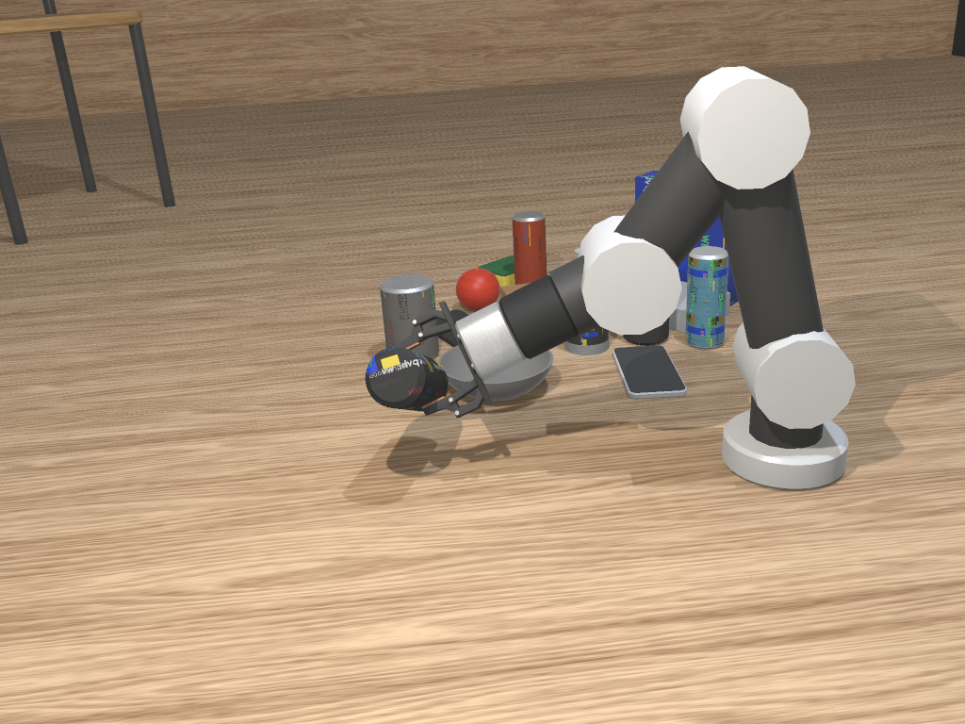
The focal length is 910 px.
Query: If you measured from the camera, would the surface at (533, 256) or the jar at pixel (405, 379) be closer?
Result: The jar at pixel (405, 379)
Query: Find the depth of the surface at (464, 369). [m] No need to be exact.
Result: Around 1.2 m
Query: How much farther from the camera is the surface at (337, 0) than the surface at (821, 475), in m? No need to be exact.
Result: Around 3.1 m
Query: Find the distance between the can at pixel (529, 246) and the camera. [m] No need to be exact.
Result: Around 1.5 m
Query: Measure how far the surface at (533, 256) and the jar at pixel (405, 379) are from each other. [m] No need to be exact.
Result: Around 0.6 m
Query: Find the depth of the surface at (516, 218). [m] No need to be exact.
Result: Around 1.4 m
